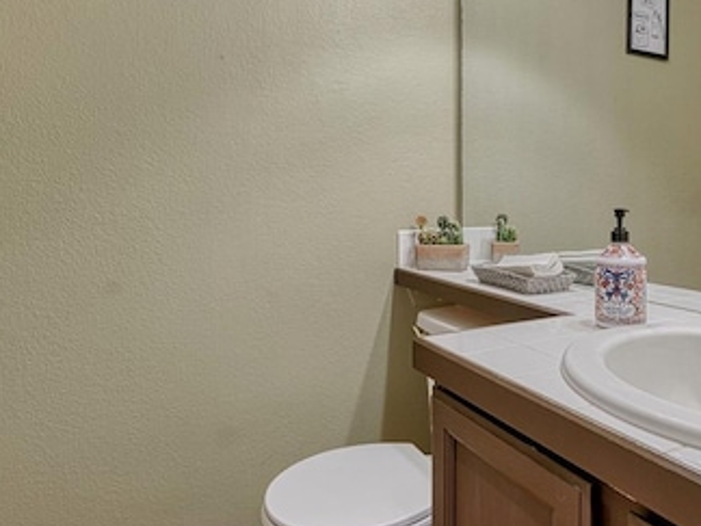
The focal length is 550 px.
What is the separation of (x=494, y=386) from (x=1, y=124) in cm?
125

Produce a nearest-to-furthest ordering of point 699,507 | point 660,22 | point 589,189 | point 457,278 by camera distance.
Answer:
point 699,507 < point 660,22 < point 589,189 < point 457,278

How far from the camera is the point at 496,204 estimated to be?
170 cm

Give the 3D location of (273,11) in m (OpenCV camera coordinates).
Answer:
(-0.21, -0.71, 1.53)

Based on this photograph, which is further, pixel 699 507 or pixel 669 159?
pixel 669 159

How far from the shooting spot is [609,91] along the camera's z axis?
1235 millimetres

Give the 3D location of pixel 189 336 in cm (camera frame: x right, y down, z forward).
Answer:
(-41, 18, 157)

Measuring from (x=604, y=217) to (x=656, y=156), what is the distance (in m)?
0.19

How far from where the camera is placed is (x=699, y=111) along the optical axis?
3.35 ft

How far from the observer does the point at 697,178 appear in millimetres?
1051

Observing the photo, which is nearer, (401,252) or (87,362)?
(87,362)

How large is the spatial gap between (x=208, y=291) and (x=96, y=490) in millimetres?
537

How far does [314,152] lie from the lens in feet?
5.30

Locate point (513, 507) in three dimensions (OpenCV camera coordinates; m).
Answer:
(0.23, 0.33, 0.77)

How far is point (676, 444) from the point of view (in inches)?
21.0

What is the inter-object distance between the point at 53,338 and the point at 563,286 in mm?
1223

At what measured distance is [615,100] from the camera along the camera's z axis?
1.22 meters

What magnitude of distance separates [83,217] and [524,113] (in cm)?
121

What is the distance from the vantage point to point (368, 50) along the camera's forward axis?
164cm

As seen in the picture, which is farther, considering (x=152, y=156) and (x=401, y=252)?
(x=401, y=252)

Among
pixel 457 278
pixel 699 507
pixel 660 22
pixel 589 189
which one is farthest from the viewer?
pixel 457 278

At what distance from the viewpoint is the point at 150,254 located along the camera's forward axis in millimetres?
1508

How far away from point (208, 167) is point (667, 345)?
118 centimetres
